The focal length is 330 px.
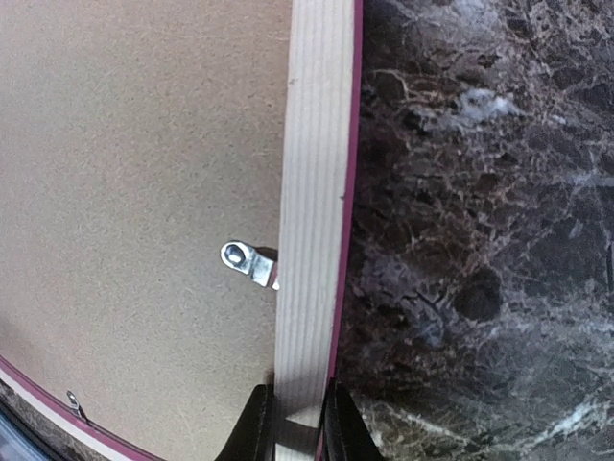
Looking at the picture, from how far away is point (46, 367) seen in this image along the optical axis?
0.145m

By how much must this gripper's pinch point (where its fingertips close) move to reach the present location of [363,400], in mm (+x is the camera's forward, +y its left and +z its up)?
(10, -22, -7)

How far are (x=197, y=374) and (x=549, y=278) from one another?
0.404 ft

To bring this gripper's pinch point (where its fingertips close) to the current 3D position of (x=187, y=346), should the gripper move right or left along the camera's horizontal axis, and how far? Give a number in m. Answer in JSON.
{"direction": "left", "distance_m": 0.040}

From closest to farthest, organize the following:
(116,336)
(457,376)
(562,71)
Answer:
(562,71) → (457,376) → (116,336)

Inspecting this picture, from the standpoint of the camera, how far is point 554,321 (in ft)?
0.266

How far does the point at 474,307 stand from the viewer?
8.7 cm

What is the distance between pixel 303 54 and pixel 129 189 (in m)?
0.072

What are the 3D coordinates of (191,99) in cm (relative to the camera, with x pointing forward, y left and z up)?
(8.9, 3.2, 3.9)

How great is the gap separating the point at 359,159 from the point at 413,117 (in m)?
0.019

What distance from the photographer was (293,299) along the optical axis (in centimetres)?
7.7

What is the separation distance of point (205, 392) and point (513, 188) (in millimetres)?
124

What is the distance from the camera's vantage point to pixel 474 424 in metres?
0.095

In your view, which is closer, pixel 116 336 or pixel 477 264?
pixel 477 264

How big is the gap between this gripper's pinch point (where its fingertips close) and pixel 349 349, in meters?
0.022

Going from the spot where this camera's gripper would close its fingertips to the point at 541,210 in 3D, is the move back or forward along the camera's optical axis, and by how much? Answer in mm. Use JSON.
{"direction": "back", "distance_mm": 17}

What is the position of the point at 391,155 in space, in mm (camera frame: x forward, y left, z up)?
(85, -25, 21)

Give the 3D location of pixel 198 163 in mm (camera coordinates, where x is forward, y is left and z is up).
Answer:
(92, 29, 20)

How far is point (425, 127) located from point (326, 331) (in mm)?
59

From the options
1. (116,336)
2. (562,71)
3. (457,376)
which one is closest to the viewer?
(562,71)

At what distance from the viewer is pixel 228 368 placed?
0.343 feet

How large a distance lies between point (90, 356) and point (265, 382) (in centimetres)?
9.1

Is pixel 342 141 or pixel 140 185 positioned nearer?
pixel 342 141

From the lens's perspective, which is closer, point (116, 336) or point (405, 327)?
point (405, 327)

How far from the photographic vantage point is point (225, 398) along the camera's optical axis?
108 mm

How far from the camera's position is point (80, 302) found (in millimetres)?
120

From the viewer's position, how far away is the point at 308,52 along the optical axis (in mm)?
65
